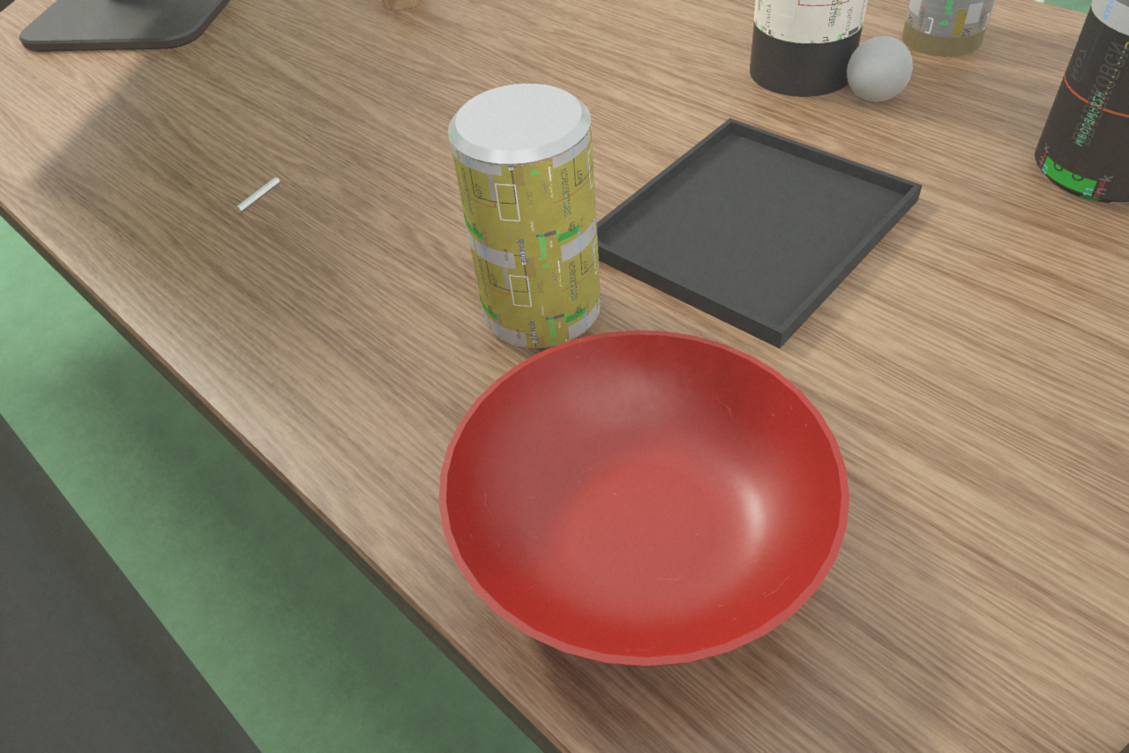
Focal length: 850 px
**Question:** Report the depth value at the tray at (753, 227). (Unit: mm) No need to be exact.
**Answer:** About 510 mm.

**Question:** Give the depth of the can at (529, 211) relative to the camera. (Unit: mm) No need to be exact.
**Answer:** About 388 mm.

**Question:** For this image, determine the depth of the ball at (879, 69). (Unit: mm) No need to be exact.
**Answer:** About 570 mm.

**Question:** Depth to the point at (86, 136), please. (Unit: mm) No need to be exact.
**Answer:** About 648 mm.

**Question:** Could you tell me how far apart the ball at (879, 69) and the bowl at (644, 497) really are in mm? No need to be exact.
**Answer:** About 366 mm.

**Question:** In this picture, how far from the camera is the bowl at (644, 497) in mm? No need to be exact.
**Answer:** About 383 mm.

